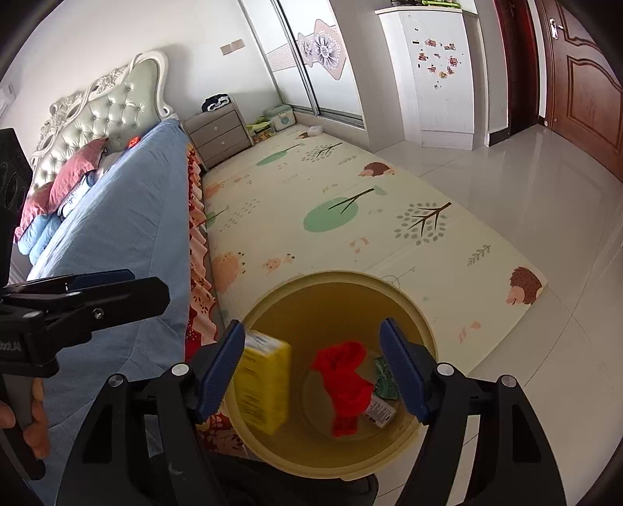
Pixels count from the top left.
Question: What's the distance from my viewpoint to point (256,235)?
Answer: 907 millimeters

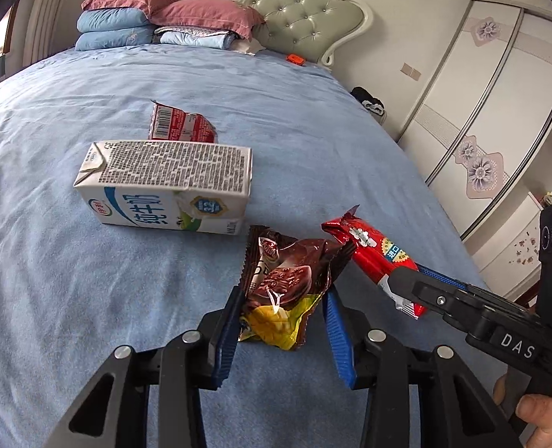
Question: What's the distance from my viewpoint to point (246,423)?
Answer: 87 millimeters

